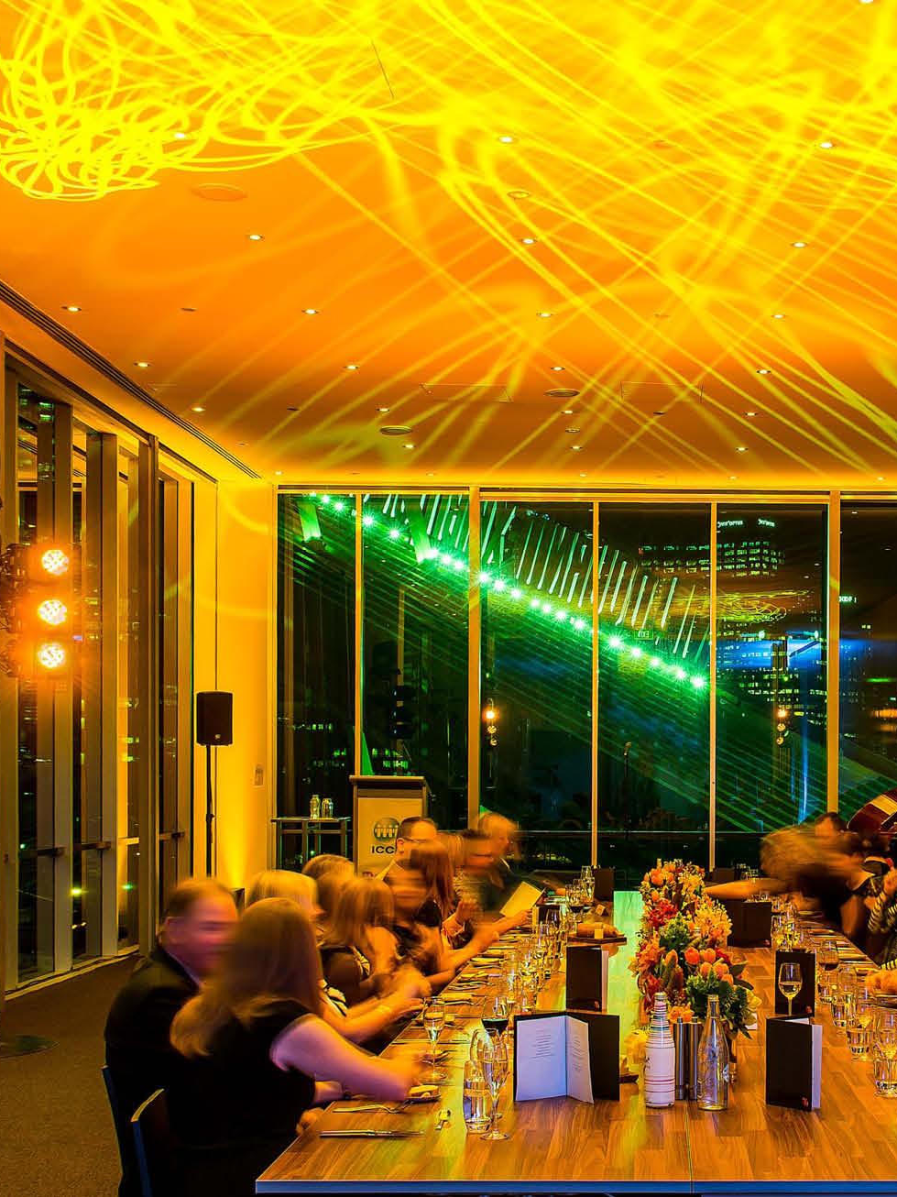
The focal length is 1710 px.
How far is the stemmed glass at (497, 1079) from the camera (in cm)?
396.7
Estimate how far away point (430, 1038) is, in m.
5.043
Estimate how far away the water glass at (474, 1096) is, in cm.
385.2
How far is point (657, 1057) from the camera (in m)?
4.133
